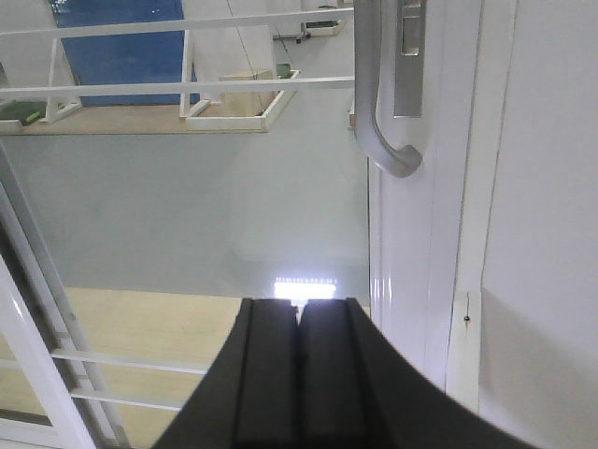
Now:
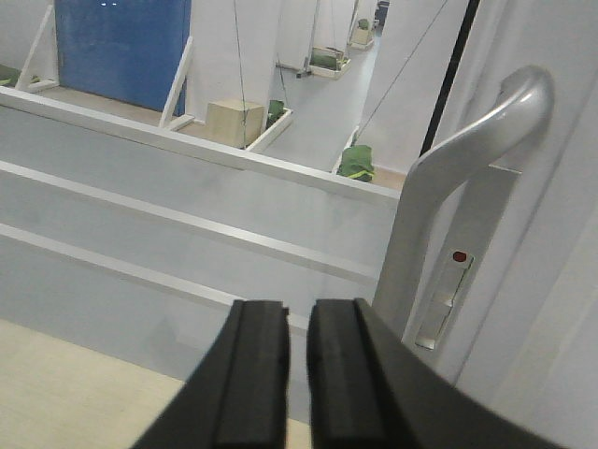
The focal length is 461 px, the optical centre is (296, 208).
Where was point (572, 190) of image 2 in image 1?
out of view
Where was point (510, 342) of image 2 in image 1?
[473, 23]
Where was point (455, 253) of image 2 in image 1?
out of view
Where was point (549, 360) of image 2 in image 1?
[509, 31]
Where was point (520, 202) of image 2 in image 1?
out of view
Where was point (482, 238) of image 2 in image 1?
out of view
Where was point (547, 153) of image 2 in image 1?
out of view
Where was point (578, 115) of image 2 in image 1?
out of view
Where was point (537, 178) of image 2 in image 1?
out of view
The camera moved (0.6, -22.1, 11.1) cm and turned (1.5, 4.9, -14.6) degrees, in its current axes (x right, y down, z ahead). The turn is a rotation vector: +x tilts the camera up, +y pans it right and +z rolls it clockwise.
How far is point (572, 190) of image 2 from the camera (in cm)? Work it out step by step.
In image 1: out of view, so can't triangulate
Estimated depth ~ 29.6 cm
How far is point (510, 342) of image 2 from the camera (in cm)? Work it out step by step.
In image 1: (473, 23)
Lens distortion: small
With the camera's turn undone = (473, 23) rotated by (-1.5, -4.9, 14.6) degrees = (465, 86)
Shift in y = 86 - 342 = -256 px
Pixels from centre = 86 - 208 = -122 px
Depth = (focal length * move down - pixels from centre * move ahead) / shift = (461 * (-22.1) - (-122) * 11.1) / (-256) = (-10188.1 - (-1354.2)) / (-256) = -8833.9 / (-256) = 34.5 cm
